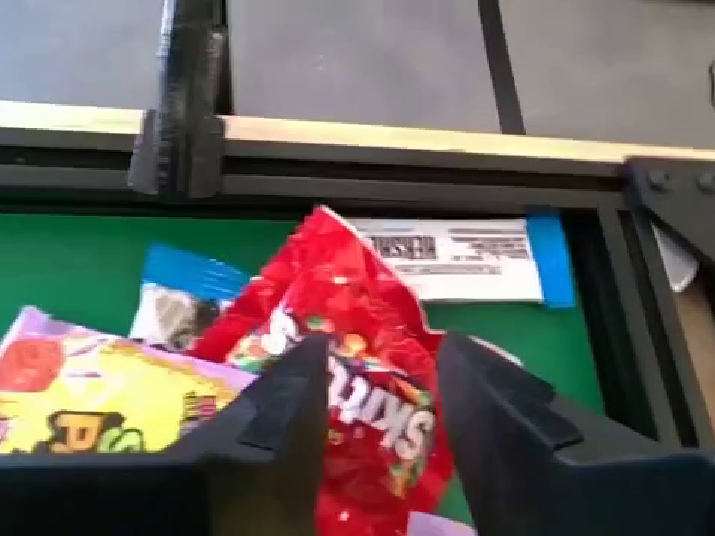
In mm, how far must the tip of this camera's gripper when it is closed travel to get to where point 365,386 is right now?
21

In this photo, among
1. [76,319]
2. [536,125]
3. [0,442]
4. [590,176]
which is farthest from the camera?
[536,125]

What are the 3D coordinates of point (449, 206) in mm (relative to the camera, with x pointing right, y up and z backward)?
(31, 21, -162)

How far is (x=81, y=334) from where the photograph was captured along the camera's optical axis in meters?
0.13

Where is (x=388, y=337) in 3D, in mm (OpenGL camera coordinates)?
(8, -19, -135)

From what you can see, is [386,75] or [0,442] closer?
[0,442]

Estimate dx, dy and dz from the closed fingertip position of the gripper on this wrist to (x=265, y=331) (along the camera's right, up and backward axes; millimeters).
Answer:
(-32, 1, -22)

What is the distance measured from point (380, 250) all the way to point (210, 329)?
0.191ft

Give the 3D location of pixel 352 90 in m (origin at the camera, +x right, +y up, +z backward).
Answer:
(-0.014, 0.463, -1.244)

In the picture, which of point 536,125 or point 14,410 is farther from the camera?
point 536,125

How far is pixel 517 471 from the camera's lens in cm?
6.7

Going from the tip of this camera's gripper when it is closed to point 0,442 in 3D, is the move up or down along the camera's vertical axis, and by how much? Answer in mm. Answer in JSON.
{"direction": "down", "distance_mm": 24}

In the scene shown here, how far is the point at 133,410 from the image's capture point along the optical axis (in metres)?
0.12

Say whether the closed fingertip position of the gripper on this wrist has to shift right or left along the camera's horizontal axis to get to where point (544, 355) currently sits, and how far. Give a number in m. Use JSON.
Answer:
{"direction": "right", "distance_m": 0.054}

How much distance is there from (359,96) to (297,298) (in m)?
1.20

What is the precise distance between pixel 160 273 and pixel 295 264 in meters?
0.04

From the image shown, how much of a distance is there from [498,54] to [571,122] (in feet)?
0.91

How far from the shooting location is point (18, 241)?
0.457 feet

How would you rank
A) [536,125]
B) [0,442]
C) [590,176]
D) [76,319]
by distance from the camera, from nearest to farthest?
[0,442]
[76,319]
[590,176]
[536,125]

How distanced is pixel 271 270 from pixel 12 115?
98 millimetres

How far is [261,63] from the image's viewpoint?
123.0cm

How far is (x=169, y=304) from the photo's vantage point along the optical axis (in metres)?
0.14

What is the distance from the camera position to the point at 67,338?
127mm

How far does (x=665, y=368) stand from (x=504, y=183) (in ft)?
0.26

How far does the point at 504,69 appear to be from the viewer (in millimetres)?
1287

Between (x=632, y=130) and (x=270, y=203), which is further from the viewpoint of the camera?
(x=632, y=130)

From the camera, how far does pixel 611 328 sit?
160mm
